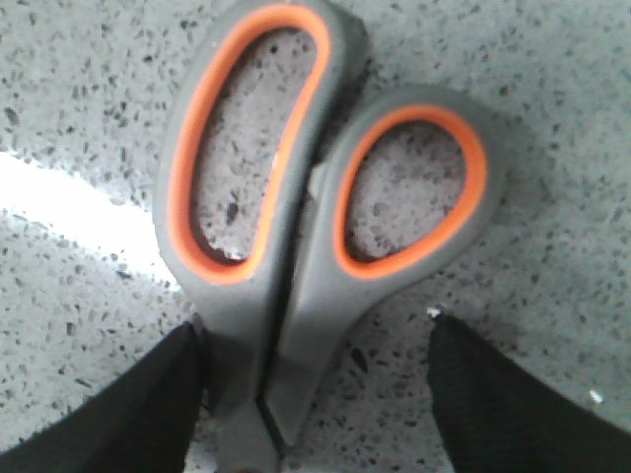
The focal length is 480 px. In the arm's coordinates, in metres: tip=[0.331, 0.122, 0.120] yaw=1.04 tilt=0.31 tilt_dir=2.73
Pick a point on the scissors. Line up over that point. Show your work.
Scissors: at (277, 312)
Where the gripper would land: (322, 357)
Error right in the picture ≈ -0.010 m
Error up in the picture ≈ 0.011 m
Picture right, in the arm's axes = (cos(yaw), sin(yaw)) = (cos(1.04), sin(1.04)) = (0.506, 0.862)
Picture up, in the arm's axes = (-sin(yaw), cos(yaw)) = (-0.862, 0.506)
Move = error right × picture right + error up × picture up = -0.010 × (0.506, 0.862) + 0.011 × (-0.862, 0.506) = (-0.015, -0.003) m
New position = tip + move = (0.331, 0.122) + (-0.015, -0.003) = (0.316, 0.119) m
Distance to move = √((-0.015)² + (-0.003)²) = 0.015 m
Lined up before the move (within 0.02 m)? 0.015 < 0.02, so yes
